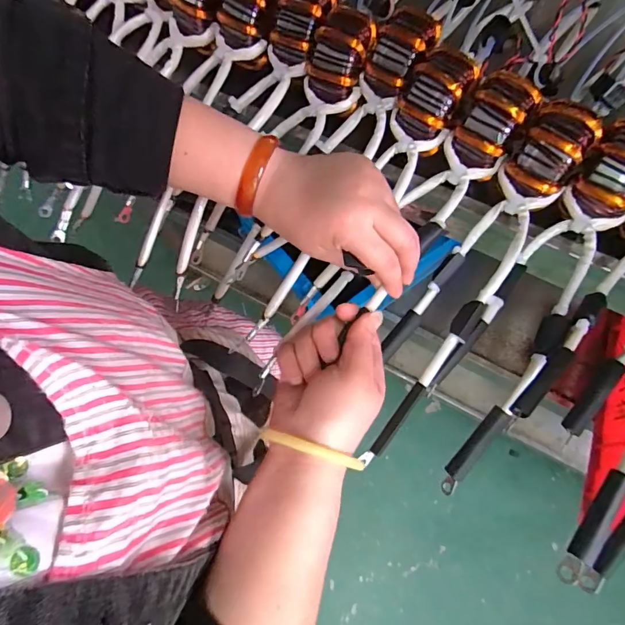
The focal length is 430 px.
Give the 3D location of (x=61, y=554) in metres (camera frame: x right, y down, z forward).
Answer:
(-0.083, 0.080, 0.143)

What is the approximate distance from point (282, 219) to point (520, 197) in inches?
7.54

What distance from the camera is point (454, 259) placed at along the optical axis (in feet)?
1.124

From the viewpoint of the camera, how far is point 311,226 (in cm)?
28.6

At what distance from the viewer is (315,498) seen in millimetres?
253

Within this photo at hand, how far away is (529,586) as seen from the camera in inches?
42.80

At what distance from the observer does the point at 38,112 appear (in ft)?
0.883

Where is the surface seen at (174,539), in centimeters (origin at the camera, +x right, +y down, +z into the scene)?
(-6.7, 10.9, 20.8)

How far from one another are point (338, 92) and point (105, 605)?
15.05 inches

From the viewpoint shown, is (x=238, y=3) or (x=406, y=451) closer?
(x=238, y=3)

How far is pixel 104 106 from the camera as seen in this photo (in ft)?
0.898

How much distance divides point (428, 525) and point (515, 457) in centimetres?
29.9

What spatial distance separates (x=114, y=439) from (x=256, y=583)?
0.410ft

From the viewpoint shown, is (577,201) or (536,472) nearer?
(577,201)

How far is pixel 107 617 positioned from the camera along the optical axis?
15.0 cm

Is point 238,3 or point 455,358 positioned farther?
point 238,3

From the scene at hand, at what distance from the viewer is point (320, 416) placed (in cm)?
26.4

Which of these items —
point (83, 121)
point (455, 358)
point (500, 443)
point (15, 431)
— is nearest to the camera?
point (15, 431)

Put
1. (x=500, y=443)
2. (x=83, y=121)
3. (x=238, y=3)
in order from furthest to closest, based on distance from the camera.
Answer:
(x=500, y=443)
(x=238, y=3)
(x=83, y=121)

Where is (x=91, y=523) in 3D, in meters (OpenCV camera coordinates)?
(-0.079, 0.075, 0.154)

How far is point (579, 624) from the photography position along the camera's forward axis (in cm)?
104.7

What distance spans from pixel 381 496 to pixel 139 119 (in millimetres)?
1126
